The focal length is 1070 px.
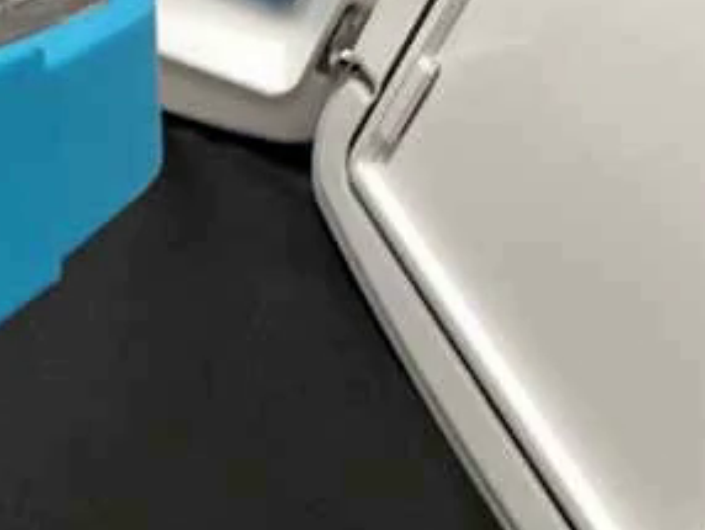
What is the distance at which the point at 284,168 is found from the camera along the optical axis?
1.541 ft

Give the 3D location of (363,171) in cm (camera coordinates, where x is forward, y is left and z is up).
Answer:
(42.2, -0.4, 3.7)

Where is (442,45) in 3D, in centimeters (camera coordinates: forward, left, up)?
(39.7, -3.2, 8.0)

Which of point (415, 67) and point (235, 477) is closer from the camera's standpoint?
point (235, 477)

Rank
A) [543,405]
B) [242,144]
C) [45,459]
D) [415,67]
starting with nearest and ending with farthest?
1. [45,459]
2. [543,405]
3. [415,67]
4. [242,144]

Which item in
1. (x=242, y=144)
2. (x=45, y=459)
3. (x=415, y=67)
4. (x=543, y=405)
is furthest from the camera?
(x=242, y=144)

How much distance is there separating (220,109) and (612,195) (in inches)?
7.34

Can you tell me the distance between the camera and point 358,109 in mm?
424

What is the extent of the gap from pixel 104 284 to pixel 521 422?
0.144m

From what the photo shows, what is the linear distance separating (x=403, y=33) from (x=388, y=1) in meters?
0.018

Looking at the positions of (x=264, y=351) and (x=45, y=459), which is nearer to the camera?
(x=45, y=459)

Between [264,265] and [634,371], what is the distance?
0.147 metres

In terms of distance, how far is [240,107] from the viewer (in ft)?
1.496

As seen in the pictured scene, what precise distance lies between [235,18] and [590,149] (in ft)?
0.682

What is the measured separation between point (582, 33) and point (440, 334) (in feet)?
0.361

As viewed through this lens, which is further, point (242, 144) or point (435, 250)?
point (242, 144)

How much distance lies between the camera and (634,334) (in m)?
0.323

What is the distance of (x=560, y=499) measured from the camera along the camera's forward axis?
337 millimetres

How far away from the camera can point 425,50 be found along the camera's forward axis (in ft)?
1.302

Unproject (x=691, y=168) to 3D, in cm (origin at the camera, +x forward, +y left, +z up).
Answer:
(31.1, -9.0, 2.7)

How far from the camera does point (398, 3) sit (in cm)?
41.1

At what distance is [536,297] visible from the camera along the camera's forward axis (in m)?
0.354

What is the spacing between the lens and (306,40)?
1.498 feet
